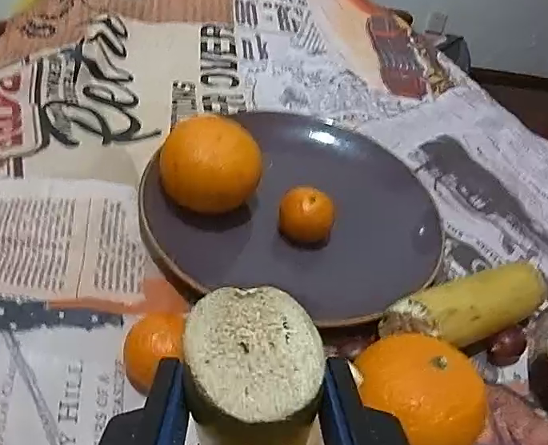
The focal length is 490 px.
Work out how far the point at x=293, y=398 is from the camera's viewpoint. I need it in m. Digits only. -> 0.098
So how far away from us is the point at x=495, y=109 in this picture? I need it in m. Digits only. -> 0.529
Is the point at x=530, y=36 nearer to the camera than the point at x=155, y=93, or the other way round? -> point at x=155, y=93
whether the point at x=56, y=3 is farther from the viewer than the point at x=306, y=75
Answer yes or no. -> yes
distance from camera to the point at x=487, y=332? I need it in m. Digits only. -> 0.242
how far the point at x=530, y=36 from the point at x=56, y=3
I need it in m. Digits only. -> 2.072
